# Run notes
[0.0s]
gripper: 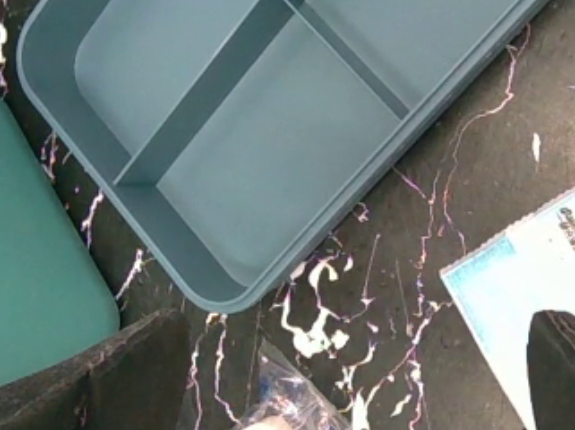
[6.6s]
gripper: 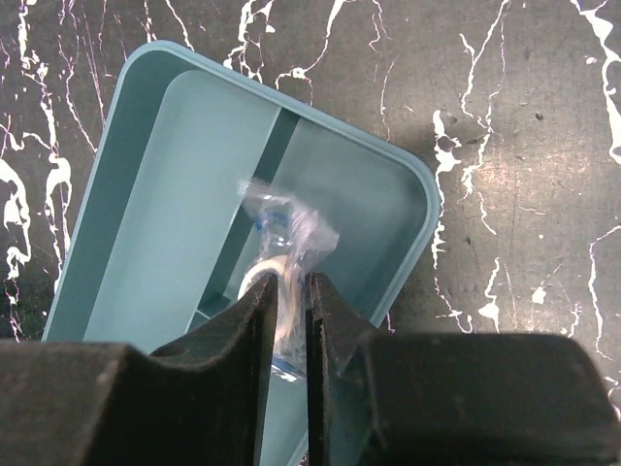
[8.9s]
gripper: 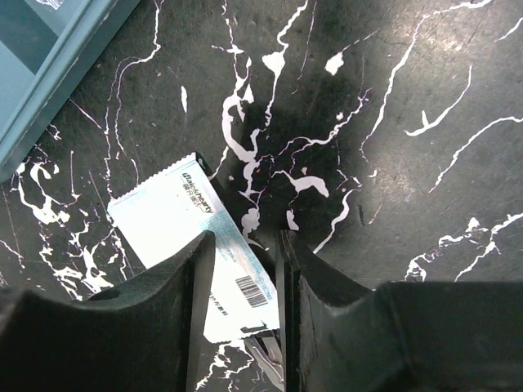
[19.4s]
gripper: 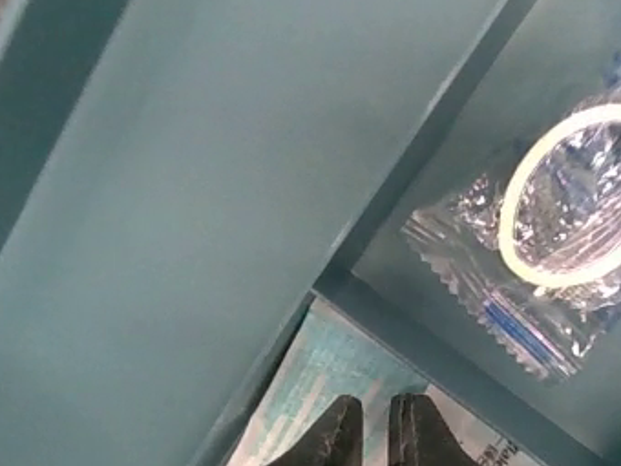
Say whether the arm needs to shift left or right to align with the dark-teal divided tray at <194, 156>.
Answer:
left
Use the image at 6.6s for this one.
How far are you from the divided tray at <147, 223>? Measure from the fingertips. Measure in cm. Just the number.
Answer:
10.8
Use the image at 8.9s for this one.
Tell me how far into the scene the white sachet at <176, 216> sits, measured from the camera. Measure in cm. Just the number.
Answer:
15.3
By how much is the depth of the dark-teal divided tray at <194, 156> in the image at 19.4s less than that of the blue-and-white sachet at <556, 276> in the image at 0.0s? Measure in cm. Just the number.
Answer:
8.3
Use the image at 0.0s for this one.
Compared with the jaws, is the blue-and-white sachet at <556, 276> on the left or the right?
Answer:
right
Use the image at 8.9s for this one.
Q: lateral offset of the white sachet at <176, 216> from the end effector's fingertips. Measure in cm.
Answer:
left: 3.3
